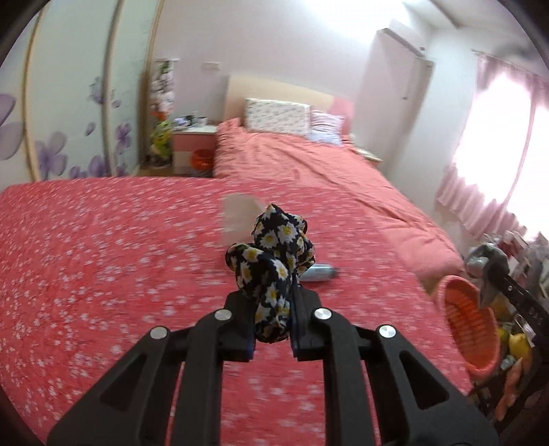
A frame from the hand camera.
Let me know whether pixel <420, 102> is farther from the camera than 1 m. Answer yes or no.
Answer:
yes
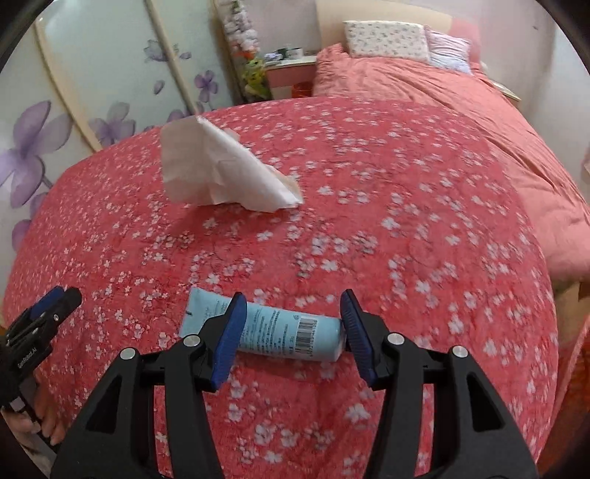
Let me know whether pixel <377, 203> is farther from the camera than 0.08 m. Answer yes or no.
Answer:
yes
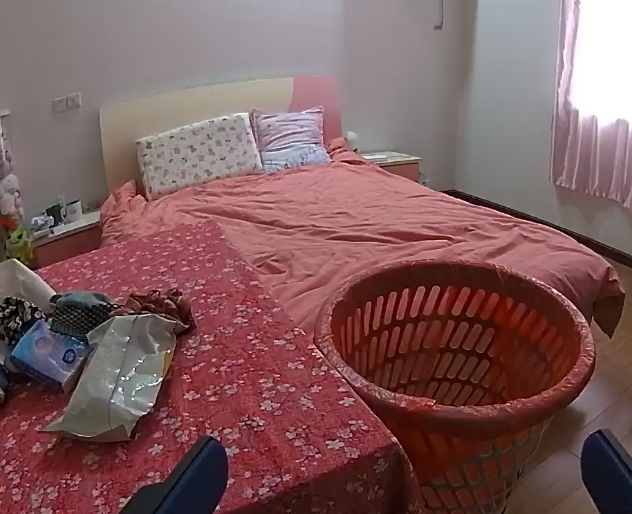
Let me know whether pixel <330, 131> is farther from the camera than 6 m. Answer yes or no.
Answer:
no
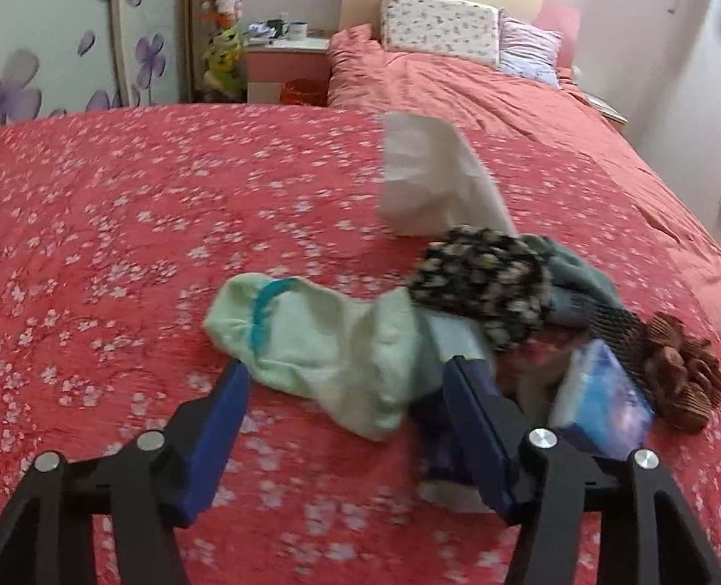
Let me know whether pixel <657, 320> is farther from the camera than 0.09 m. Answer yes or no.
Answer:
yes
